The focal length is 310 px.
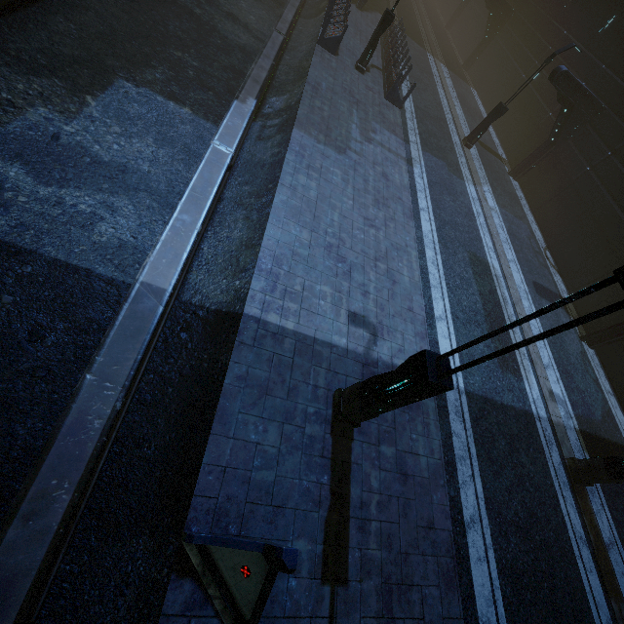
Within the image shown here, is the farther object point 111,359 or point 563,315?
point 563,315

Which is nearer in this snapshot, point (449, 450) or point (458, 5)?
point (449, 450)

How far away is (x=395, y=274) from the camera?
30.0ft

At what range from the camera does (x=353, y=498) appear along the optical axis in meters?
5.46

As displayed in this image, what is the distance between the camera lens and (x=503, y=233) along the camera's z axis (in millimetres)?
14734

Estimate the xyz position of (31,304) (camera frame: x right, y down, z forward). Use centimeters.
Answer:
(-496, -13, 552)

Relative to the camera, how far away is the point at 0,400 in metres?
4.75

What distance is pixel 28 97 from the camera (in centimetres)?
745

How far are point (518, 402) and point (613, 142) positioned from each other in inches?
609

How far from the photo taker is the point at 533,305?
41.2 feet

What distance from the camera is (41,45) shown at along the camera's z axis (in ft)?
27.5

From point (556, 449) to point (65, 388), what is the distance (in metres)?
11.9

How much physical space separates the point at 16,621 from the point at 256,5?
2360 centimetres

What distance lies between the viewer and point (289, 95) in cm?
1257

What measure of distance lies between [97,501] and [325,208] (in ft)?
26.8

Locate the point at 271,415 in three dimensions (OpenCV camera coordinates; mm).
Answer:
(-709, 1820, 5469)

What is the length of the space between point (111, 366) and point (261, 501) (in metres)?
3.19

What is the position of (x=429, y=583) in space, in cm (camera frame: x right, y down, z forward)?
(203, 469, 539)

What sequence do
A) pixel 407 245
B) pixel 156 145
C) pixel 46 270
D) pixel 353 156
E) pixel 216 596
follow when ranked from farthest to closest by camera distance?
1. pixel 353 156
2. pixel 407 245
3. pixel 156 145
4. pixel 46 270
5. pixel 216 596

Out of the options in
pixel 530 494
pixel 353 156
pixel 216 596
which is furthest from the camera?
pixel 353 156

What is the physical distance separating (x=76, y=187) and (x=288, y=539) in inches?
323

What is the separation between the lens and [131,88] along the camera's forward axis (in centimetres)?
921
